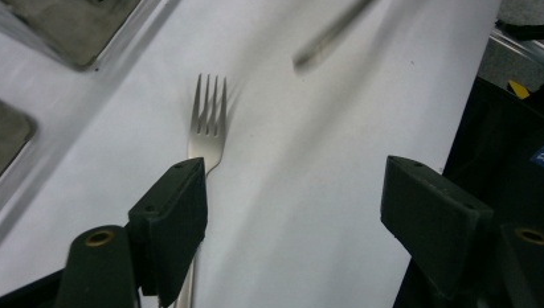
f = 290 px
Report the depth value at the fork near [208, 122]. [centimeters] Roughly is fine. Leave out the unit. 20
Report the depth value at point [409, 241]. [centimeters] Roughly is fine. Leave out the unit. 9
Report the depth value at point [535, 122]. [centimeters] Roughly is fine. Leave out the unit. 30
